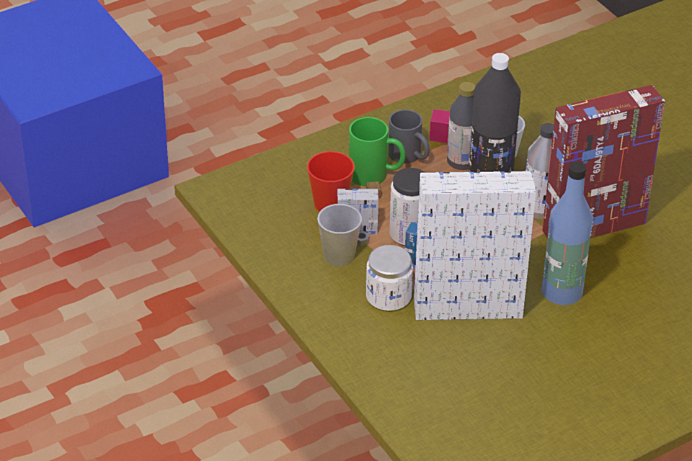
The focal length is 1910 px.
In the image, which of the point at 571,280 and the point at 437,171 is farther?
the point at 437,171

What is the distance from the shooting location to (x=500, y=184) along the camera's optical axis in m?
3.282

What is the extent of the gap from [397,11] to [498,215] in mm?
2206

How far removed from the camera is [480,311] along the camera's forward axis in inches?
136.21

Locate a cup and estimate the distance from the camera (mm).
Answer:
(339,233), 3499 mm

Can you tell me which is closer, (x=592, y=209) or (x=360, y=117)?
(x=592, y=209)

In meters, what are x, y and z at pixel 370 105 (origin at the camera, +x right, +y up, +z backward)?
(0.065, 0.335, -5.105)

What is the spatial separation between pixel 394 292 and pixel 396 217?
0.186 m

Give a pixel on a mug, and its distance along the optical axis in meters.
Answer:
(371, 150), 3.678 meters

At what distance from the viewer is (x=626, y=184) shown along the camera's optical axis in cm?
357.3

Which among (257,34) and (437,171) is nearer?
(437,171)

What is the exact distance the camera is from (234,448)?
4208 mm

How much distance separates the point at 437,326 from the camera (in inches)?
136.13

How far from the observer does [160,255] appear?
466.3 cm

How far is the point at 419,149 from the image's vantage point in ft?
12.444

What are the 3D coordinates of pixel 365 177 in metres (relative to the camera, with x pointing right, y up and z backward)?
(0.039, 0.103, -3.724)

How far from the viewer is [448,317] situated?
136.50 inches

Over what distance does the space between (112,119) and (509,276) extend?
155.8 cm

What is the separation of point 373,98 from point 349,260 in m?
1.613
